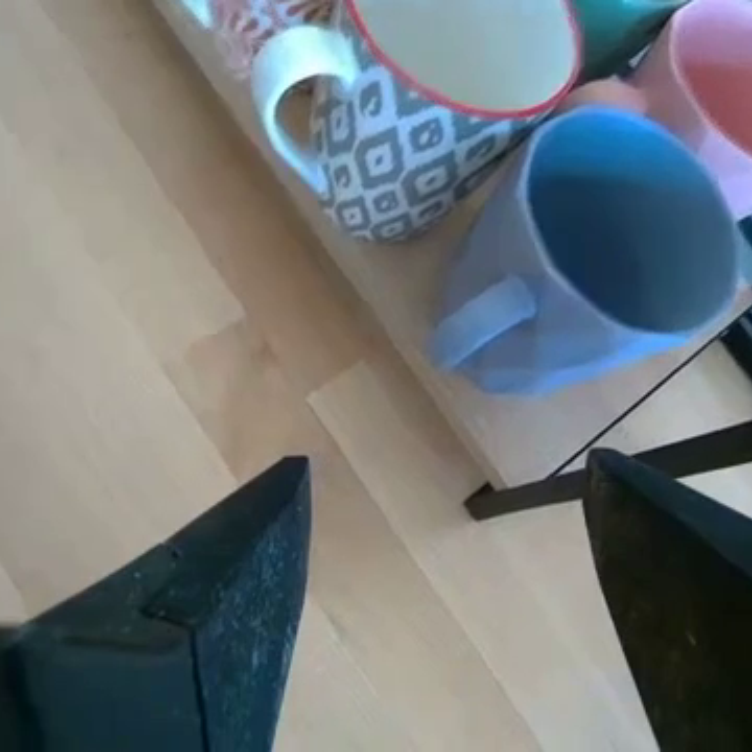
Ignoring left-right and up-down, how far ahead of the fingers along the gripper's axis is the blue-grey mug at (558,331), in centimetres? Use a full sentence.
Along the tool axis, the blue-grey mug at (558,331) sits beyond the tool tip by 12.2cm.
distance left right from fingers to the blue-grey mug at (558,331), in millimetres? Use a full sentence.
For the fingers to line up with the blue-grey mug at (558,331), the hand should shift 46mm to the right.
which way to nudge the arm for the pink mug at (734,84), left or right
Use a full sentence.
In the photo, the pink mug at (734,84) is found to the right of the gripper.
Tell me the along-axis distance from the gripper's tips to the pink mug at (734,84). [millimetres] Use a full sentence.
To be level with the pink mug at (734,84), the gripper must still advance 231mm.
